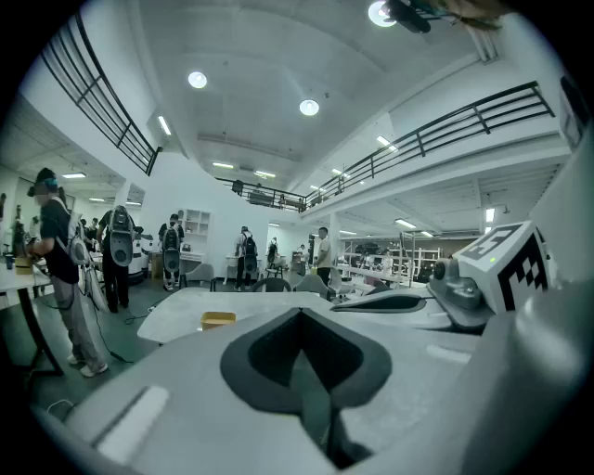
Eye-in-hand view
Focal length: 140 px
The yellow container at pixel (218,319) is how far from the camera?
=> 0.60 metres
farther from camera: the spot at (244,192) than the spot at (265,294)?
=> Yes
I want to know how far the spot at (299,119) is from the camera.
=> 4.03 metres
Looking at this photo, is the spot at (194,171) or the spot at (210,156) farther from where the picture was taken?
=> The spot at (210,156)
Of the spot at (238,116) and the spot at (187,178), which sits deeper in the scene?
=> The spot at (238,116)
